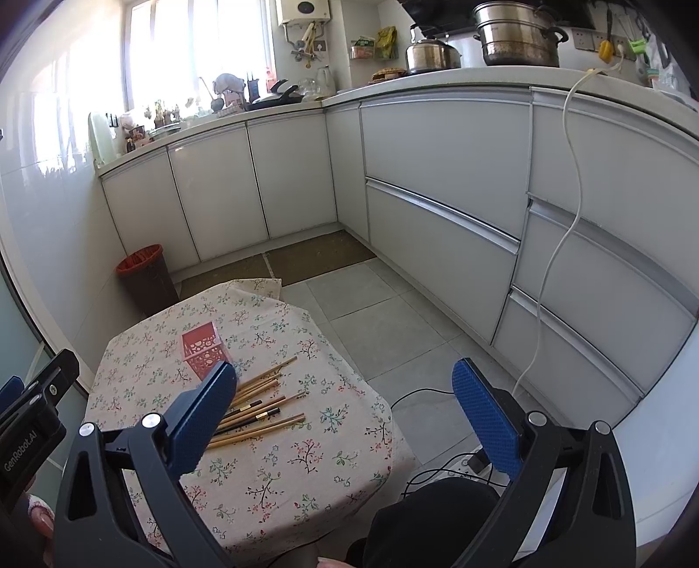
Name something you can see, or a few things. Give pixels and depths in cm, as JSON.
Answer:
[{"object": "chopsticks", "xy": [259, 411], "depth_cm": 39.5}, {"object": "power strip", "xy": [462, 463], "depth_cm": 47.3}, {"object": "holder", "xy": [205, 351], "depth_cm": 39.3}]

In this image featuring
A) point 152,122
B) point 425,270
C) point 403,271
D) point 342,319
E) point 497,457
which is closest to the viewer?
point 497,457

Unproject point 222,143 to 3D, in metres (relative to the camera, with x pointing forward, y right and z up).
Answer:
(1.025, -0.566, 0.672)

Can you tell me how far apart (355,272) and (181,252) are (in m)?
0.900

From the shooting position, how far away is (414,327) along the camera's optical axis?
0.879m

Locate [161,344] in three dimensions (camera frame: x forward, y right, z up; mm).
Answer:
(541, -449, -137)

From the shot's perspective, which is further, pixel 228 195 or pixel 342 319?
pixel 228 195

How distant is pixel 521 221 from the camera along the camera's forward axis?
45.5 cm

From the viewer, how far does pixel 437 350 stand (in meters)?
0.782

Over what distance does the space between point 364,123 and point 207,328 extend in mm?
870

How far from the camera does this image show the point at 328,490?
28.5 cm

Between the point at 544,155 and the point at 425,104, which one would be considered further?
the point at 425,104

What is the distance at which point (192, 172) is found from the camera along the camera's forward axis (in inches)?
40.66

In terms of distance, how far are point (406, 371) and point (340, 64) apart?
1.762 metres

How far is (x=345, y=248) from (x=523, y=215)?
1.004 meters

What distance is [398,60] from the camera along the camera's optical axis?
45.03 inches

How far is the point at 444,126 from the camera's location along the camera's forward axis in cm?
54.5

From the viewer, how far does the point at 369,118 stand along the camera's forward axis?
82.6 centimetres
